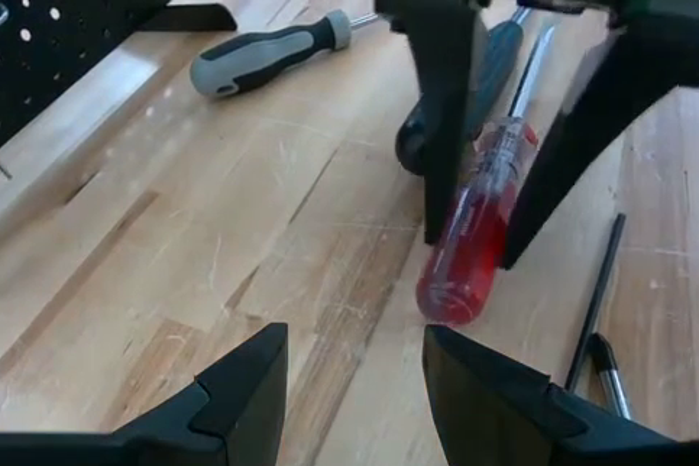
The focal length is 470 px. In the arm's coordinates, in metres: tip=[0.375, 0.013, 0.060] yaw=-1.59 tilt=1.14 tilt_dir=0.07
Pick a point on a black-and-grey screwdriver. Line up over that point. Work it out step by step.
Black-and-grey screwdriver: pixel (267, 58)
Spot straight below the gripper: (378, 441)
Error right in the image ≈ -0.041 m
Error up in the image ≈ 0.224 m
Image right, in the arm's axes = (cos(yaw), sin(yaw)) = (cos(-1.59), sin(-1.59)) = (-0.019, -1.000)
Image up, in the arm's axes = (-sin(yaw), cos(yaw)) = (1.000, -0.019)
Move = error right × image right + error up × image up = -0.041 × (-0.019, -1.000) + 0.224 × (1.000, -0.019) = (0.225, 0.037) m
New position = tip + move = (0.375, 0.013) + (0.225, 0.037) = (0.600, 0.050) m
Length of the move = √(0.225² + 0.037²) = 0.228 m
Already lined up (within 0.02 m)? 0.228 ≥ 0.02, so no
